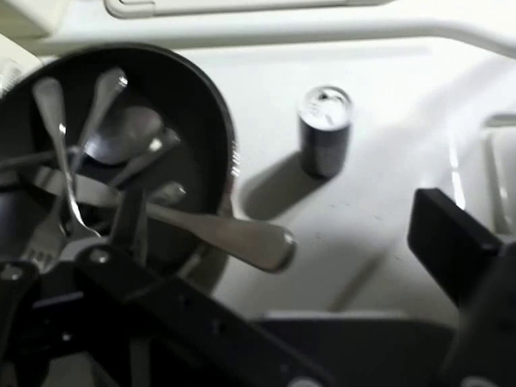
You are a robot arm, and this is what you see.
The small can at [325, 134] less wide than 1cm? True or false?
False.

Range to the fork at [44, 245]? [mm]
I'd estimate 325mm.

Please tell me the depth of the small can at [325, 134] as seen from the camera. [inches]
13.7in.

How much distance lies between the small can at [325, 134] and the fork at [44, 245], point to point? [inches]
Close to 8.1in.

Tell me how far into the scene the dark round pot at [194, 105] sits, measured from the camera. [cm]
Roughly 32.6cm from the viewpoint.

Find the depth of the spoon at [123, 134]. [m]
0.344m.

